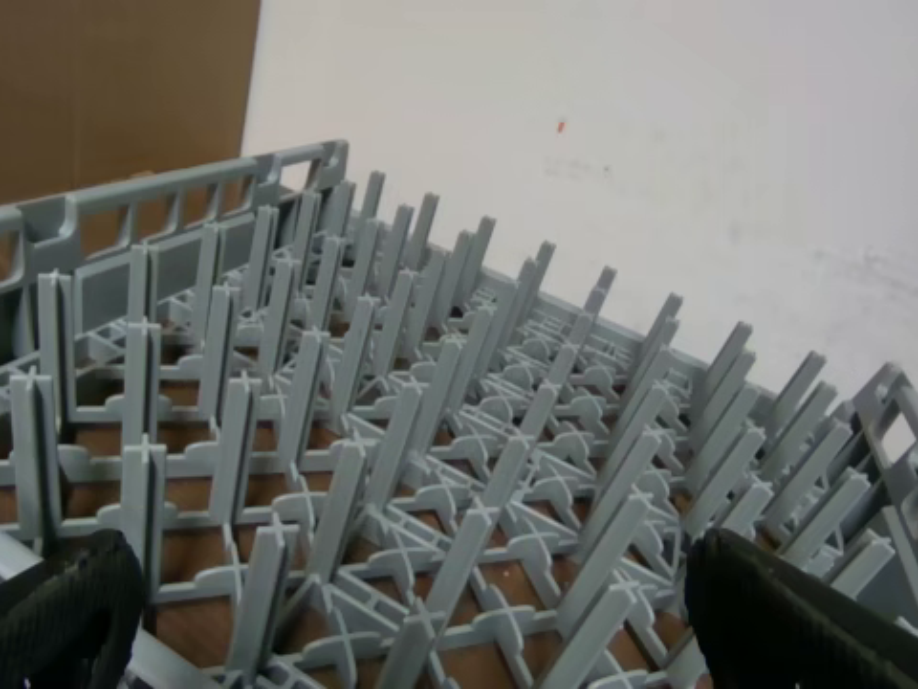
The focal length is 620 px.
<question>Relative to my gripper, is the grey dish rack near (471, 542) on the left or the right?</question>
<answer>Right.</answer>
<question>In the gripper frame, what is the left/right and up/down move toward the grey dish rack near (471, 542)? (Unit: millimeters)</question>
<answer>Right: 24 mm / down: 89 mm.</answer>
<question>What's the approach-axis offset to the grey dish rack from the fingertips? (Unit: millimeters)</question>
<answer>98 mm.</answer>
